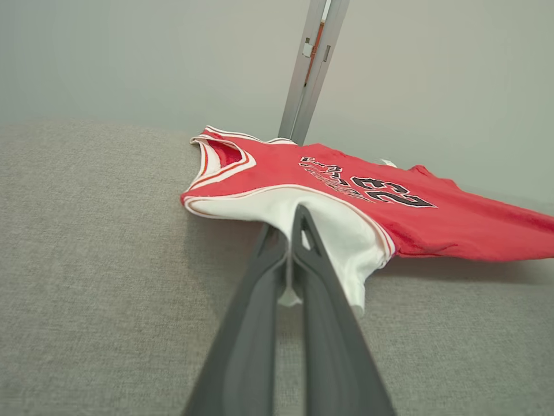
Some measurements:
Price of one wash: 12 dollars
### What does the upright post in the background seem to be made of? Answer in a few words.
Silver-grey metal

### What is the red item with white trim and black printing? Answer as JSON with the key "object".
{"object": "sports jersey"}

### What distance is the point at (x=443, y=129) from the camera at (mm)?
756 mm.

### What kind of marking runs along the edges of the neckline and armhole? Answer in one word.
Stripes

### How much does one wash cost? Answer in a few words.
12 dollars

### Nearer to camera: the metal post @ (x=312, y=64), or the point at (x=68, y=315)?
The point at (x=68, y=315).

